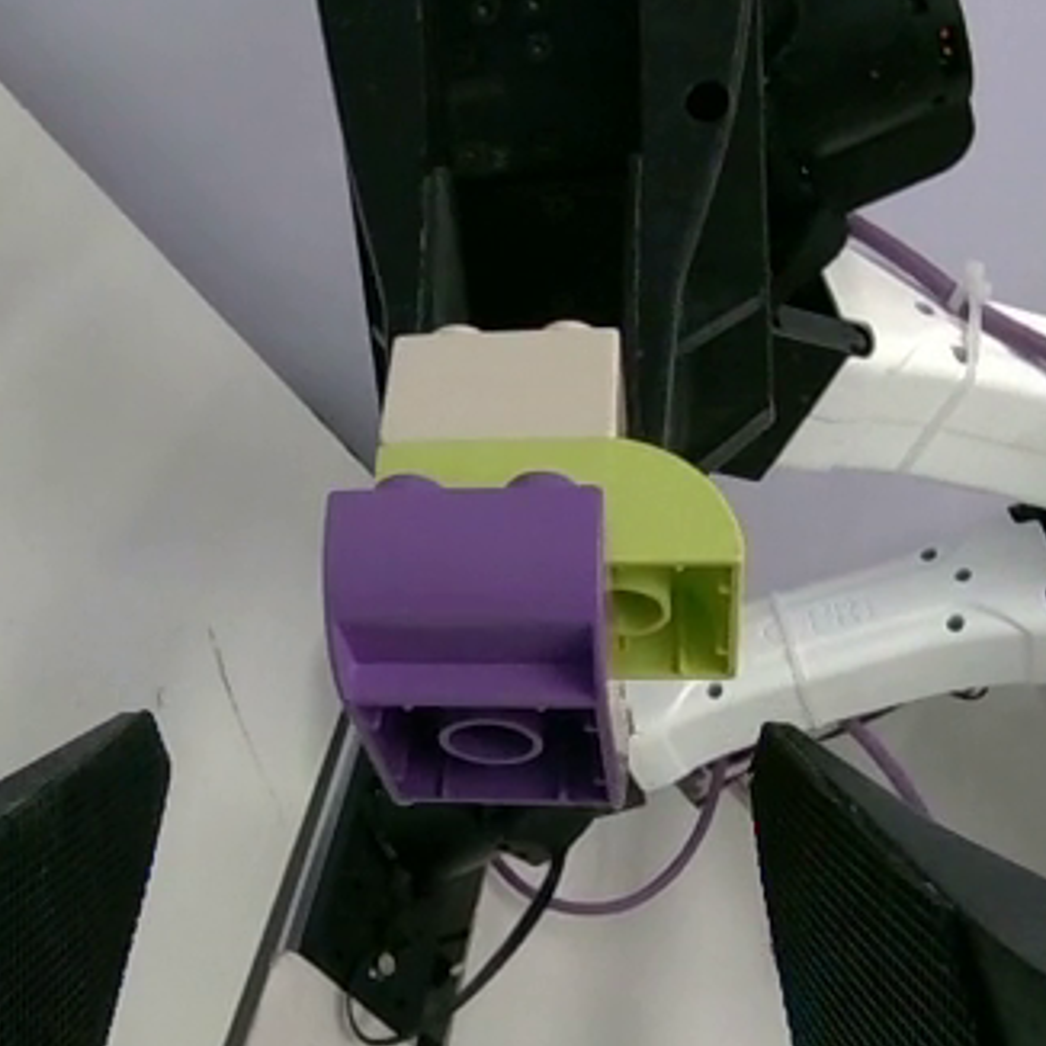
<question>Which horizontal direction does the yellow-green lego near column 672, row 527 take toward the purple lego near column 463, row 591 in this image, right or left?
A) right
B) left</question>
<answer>B</answer>
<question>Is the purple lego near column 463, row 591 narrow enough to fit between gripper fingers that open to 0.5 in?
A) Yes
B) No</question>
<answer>B</answer>
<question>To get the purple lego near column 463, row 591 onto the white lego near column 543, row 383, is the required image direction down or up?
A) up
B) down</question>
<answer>A</answer>
